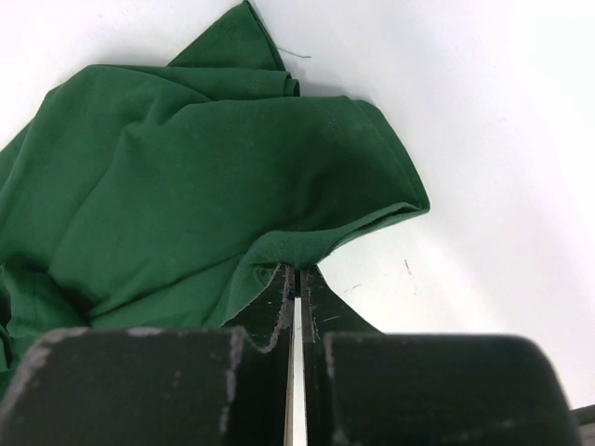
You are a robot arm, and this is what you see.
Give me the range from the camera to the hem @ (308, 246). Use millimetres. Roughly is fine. Approx. 153 millimetres
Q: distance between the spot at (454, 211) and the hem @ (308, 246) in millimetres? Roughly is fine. Approx. 138 millimetres
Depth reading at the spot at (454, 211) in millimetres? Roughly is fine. Approx. 245 millimetres
